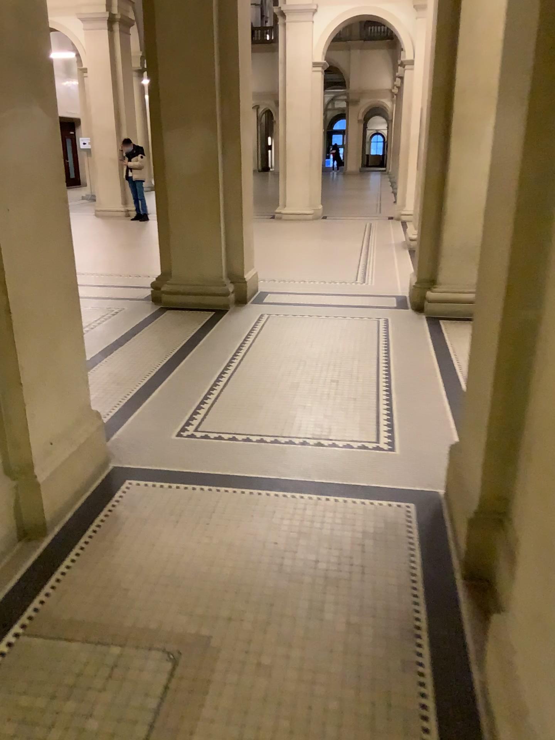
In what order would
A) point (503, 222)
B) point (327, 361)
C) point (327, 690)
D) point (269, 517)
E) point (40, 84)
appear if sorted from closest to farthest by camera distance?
point (327, 690) < point (503, 222) < point (40, 84) < point (269, 517) < point (327, 361)

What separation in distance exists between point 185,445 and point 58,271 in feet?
3.98

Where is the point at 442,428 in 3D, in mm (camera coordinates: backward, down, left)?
(-3479, 374, -941)

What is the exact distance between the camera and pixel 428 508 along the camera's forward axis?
106 inches

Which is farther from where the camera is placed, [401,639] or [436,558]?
[436,558]

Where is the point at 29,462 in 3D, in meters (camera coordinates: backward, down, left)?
(-2.44, 0.40, 0.98)

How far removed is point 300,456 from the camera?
10.4ft

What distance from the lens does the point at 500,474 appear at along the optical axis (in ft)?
7.00

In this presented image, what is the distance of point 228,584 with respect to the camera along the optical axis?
224cm

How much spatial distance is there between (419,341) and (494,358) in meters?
2.96

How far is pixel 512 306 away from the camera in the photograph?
6.50ft

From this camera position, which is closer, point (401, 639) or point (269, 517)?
point (401, 639)

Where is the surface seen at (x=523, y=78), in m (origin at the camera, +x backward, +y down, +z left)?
(-1.78, -0.82, -0.72)

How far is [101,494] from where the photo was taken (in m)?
2.84

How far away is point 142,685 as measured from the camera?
181cm

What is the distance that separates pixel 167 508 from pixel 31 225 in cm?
131

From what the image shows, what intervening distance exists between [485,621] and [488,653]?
26cm

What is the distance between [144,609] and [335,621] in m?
0.66

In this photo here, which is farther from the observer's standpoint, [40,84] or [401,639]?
[40,84]

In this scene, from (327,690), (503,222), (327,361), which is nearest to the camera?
(327,690)

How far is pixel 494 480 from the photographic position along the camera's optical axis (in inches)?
84.2

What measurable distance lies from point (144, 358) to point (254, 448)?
1.65 m

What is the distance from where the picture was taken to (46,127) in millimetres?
2344
